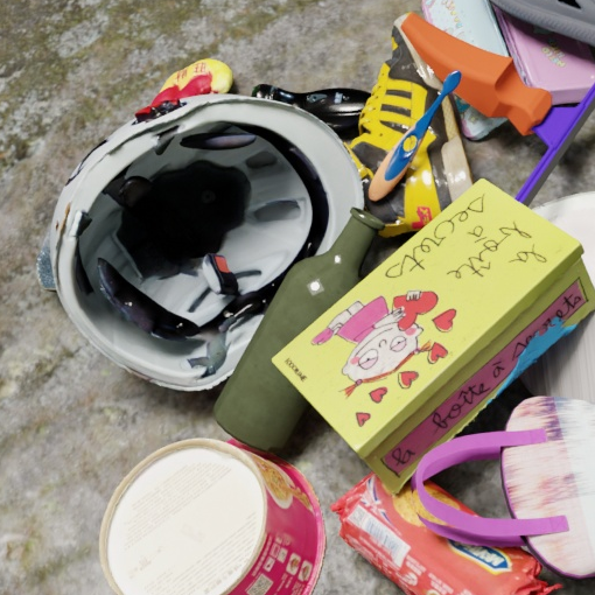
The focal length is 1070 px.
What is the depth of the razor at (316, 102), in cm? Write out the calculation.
Opposite edges: (253, 89), (358, 124)
True size across the line of sight ≈ 11.1 cm
Apparent size = √((358 - 253)² + (124 - 89)²) = 111 px
Distance = focal length × true size / apparent size = 1070 × 11.1 / 111 = 107.0 cm
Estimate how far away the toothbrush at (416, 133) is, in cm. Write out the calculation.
Opposite edges: (461, 73), (370, 199)
True size across the line of sight ≈ 13.4 cm
Apparent size = √((461 - 370)² + (199 - 73)²) = 155 px
Distance = focal length × true size / apparent size = 1070 × 13.4 / 155 = 92.5 cm
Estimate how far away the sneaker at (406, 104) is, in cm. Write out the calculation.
Opposite edges: (392, 28), (447, 205)
True size across the line of sight ≈ 17.5 cm
Apparent size = √((447 - 392)² + (205 - 28)²) = 185 px
Distance = focal length × true size / apparent size = 1070 × 17.5 / 185 = 101.2 cm
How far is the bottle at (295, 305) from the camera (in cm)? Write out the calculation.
Opposite edges: (367, 212), (241, 441)
True size across the line of sight ≈ 21.3 cm
Apparent size = √((367 - 241)² + (441 - 212)²) = 261 px
Distance = focal length × true size / apparent size = 1070 × 21.3 / 261 = 87.3 cm
